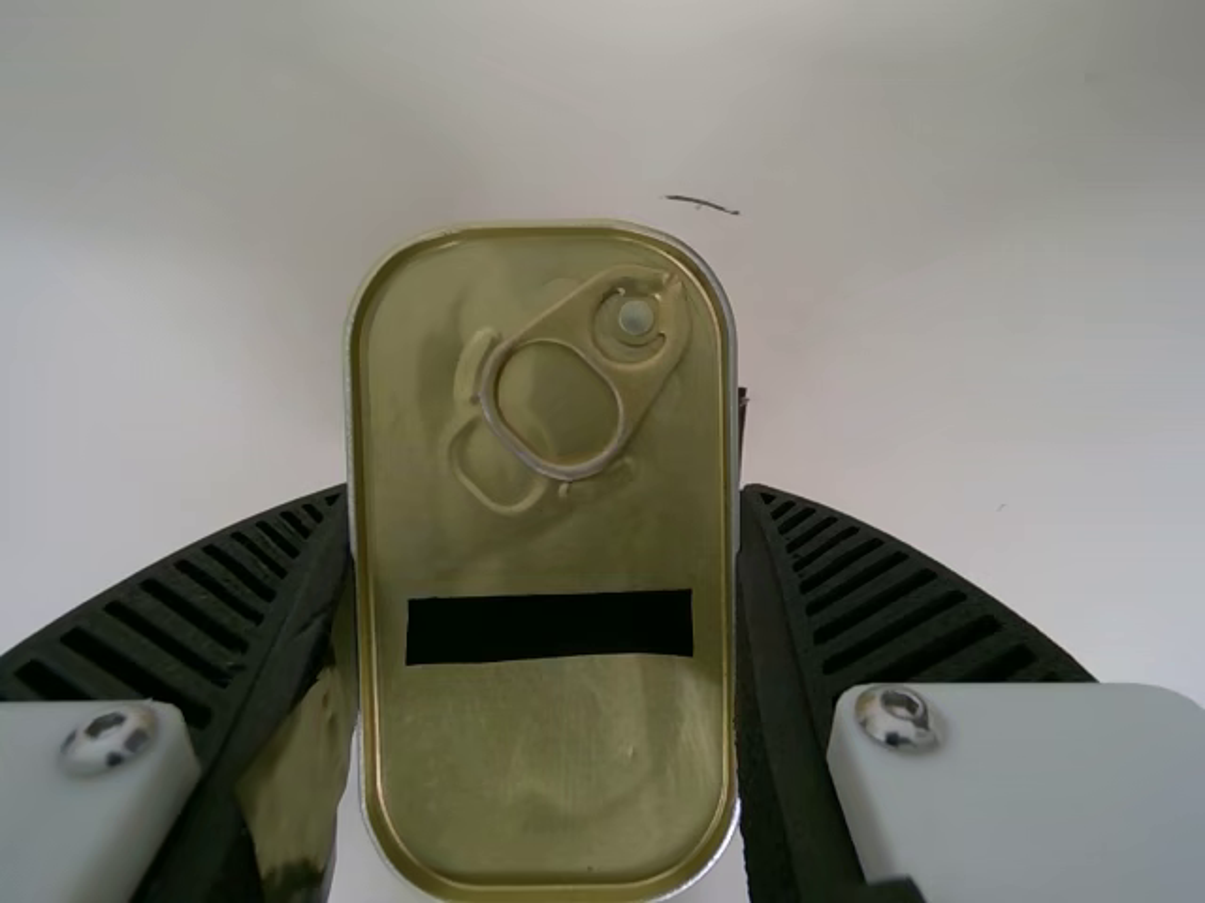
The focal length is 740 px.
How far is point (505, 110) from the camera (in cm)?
21.5
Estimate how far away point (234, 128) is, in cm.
20.8
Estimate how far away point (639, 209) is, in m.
0.223
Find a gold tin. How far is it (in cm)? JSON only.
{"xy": [541, 367], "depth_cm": 10.9}
